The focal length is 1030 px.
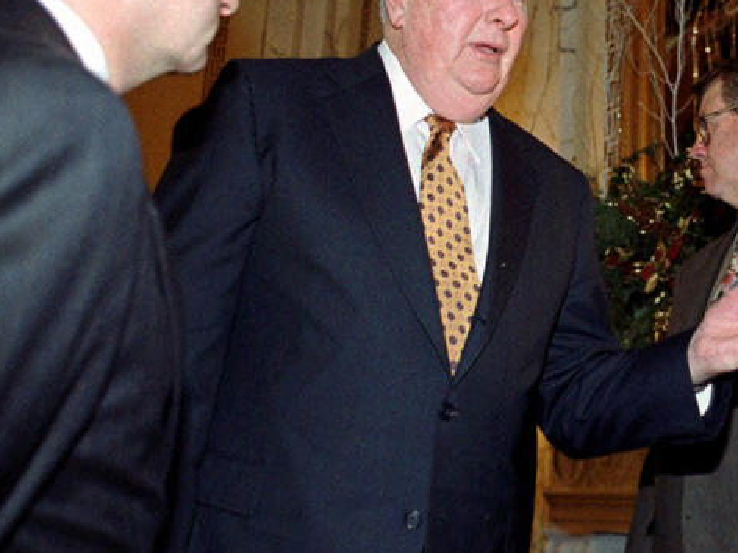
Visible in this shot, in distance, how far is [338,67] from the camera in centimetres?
203

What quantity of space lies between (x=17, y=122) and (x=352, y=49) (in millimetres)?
7680

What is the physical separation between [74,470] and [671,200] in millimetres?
3066

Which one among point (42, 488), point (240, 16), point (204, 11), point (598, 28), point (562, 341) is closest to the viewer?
point (42, 488)

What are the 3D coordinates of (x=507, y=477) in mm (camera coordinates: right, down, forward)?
(246, 354, 1822)

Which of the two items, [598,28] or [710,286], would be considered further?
[598,28]

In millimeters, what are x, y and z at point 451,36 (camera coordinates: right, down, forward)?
(168, -494, 2085)

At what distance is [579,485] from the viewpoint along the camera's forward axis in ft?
13.4

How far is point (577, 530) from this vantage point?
4095 millimetres

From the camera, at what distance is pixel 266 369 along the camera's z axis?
1.77 metres

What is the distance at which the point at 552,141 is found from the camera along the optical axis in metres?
5.36

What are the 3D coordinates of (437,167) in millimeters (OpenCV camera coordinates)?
(133, -212, 1992)

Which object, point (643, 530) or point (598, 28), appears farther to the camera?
point (598, 28)

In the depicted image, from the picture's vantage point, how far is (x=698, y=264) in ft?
9.18

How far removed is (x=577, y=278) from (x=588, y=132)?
10.9 feet

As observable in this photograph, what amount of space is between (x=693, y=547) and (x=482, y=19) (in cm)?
127

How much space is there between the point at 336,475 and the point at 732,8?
3.42 m

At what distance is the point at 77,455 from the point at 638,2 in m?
4.48

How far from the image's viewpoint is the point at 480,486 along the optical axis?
1.77m

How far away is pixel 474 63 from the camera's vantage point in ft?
6.77

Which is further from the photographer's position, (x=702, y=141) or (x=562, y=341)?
(x=702, y=141)

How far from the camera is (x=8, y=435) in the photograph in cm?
90

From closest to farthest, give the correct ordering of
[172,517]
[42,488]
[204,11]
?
[42,488], [204,11], [172,517]
